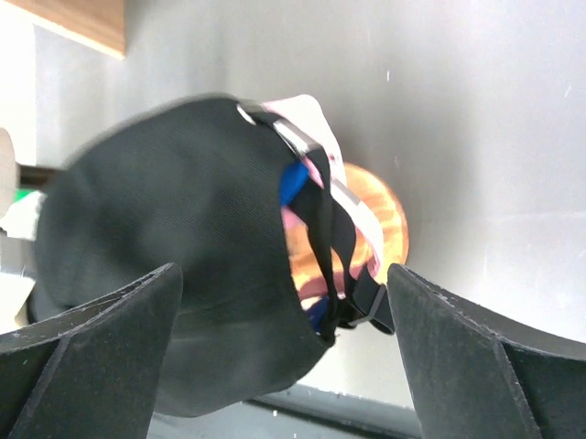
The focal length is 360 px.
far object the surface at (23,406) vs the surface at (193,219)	the surface at (193,219)
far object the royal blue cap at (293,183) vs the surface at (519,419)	the royal blue cap at (293,183)
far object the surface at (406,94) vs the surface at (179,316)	the surface at (406,94)
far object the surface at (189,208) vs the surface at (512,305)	the surface at (512,305)
